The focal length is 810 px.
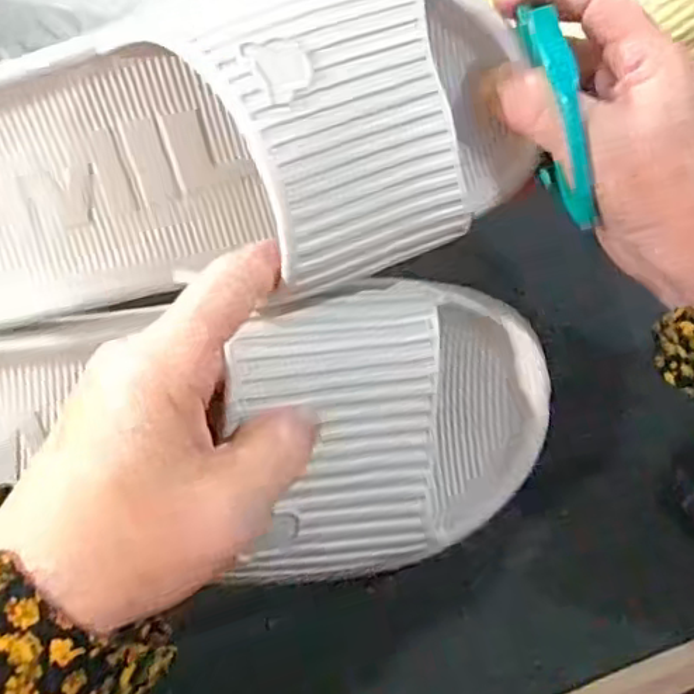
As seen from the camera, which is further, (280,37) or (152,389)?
(280,37)

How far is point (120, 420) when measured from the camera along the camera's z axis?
0.22 meters

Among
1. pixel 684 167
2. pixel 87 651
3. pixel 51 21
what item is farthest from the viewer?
pixel 51 21

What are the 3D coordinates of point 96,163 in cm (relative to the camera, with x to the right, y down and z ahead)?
(-8.8, -6.5, 28.2)

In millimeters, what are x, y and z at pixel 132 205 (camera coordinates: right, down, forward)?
(-76, -51, 289)

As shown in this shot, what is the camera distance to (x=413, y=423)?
0.30 meters

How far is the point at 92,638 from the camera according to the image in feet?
0.72

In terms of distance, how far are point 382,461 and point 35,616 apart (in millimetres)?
124

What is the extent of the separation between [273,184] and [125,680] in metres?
0.14

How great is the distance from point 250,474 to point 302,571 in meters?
0.08

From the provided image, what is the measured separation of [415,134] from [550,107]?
0.05 m

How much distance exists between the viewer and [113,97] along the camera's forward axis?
0.904 ft

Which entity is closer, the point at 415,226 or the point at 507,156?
the point at 415,226

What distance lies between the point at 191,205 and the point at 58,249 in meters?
0.05

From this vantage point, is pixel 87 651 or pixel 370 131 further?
pixel 370 131

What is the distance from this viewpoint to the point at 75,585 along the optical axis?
8.46 inches

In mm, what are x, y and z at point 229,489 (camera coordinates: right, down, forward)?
(-31, 37, 228)

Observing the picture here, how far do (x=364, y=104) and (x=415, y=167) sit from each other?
29 millimetres

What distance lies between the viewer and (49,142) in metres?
0.28

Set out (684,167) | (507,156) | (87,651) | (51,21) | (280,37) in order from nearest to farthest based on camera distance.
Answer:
1. (87,651)
2. (280,37)
3. (684,167)
4. (507,156)
5. (51,21)

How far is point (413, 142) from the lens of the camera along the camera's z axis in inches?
10.74

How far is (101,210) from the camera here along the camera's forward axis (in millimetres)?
288

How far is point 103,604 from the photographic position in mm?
217
